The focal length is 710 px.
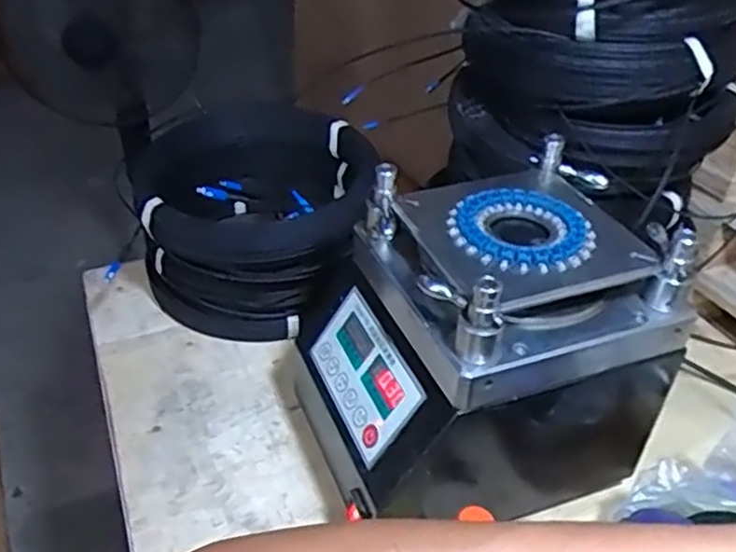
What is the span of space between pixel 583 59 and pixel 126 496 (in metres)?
0.68

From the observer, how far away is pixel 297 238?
790 millimetres

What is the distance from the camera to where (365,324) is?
65.0 cm

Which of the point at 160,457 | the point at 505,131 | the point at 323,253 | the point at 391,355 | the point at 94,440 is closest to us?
the point at 391,355

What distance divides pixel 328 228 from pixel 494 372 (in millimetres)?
327

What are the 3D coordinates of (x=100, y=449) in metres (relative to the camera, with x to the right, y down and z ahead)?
(-0.621, 0.404, 1.599)

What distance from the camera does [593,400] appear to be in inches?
27.61

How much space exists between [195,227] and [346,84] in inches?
26.47

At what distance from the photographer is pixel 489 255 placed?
0.57 meters

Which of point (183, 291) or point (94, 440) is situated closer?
point (183, 291)

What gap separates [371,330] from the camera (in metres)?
0.65

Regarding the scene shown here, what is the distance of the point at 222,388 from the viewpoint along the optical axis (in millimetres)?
820

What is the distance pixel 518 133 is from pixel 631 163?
13.6 centimetres

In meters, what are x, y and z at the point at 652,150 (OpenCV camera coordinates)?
(0.330, -0.146, 0.844)

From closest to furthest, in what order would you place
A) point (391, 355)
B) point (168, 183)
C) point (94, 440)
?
point (391, 355), point (168, 183), point (94, 440)

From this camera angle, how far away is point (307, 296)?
834 mm

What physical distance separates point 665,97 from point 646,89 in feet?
0.08

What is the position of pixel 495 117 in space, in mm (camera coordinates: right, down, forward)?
(160, -200, 899)

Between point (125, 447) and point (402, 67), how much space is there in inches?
35.17

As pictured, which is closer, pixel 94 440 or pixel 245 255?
pixel 245 255

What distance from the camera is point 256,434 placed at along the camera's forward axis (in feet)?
2.49

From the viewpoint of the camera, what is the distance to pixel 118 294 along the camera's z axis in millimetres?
950
